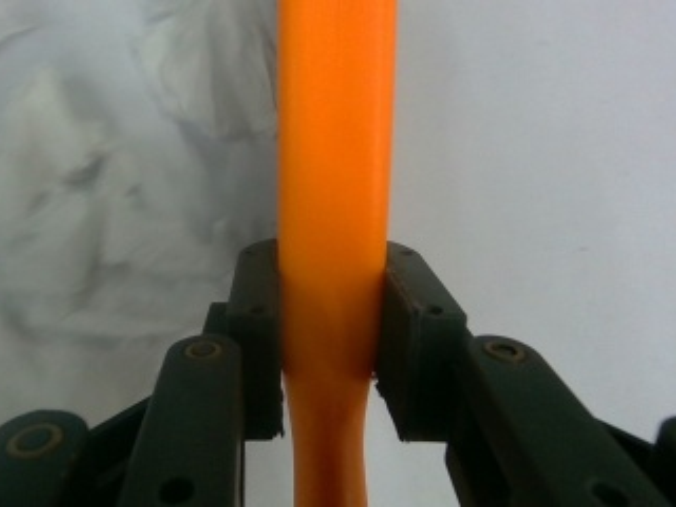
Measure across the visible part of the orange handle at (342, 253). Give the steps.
Physical size: about 2.0 cm
Edge pixels: (279, 253), (383, 253)
Size in pixels = 383 - 279 = 104 px
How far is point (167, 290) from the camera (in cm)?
14.7
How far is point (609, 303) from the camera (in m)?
0.184
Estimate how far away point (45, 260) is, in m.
0.139
